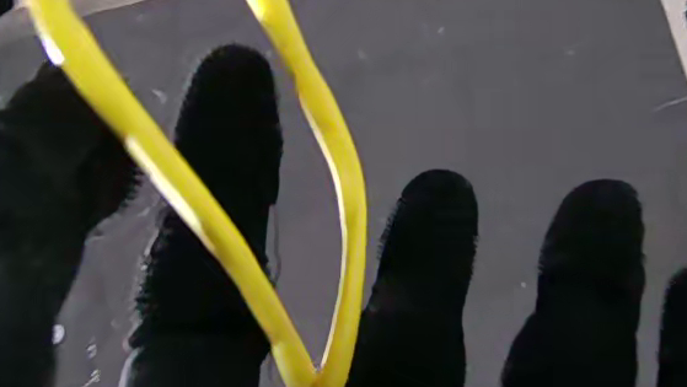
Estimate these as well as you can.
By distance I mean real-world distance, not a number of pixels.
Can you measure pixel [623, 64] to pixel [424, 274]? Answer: approx. 19 inches
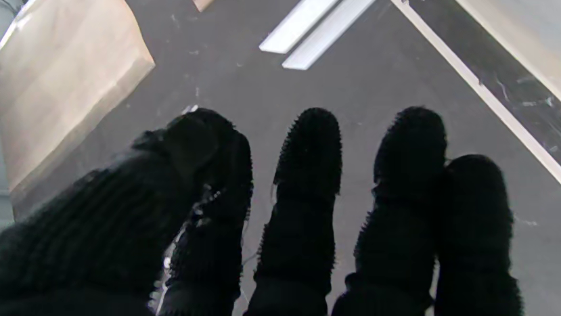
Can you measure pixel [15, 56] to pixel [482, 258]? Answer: approx. 47 inches
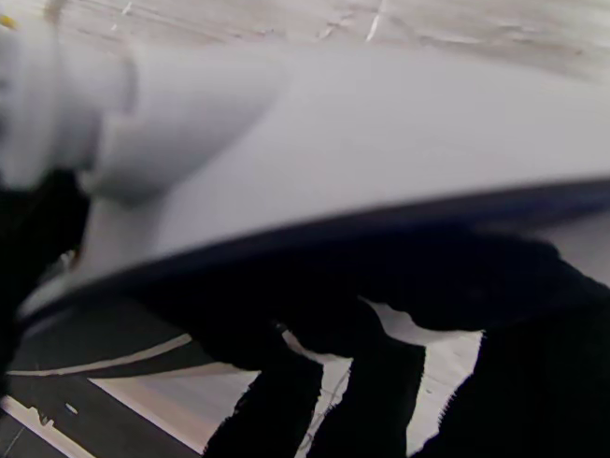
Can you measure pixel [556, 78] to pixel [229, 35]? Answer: approx. 3 inches
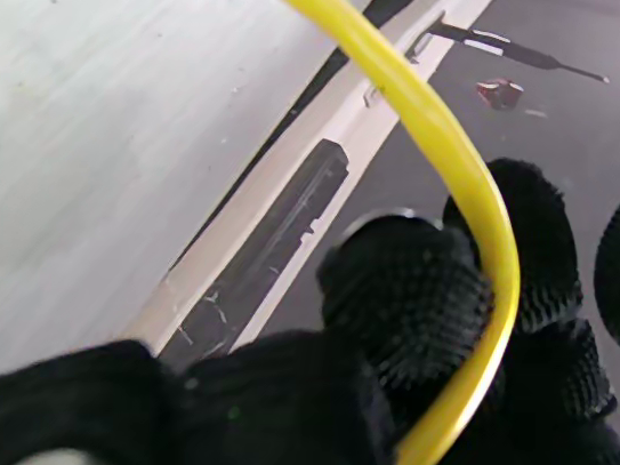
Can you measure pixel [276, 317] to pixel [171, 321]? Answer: approx. 3 inches
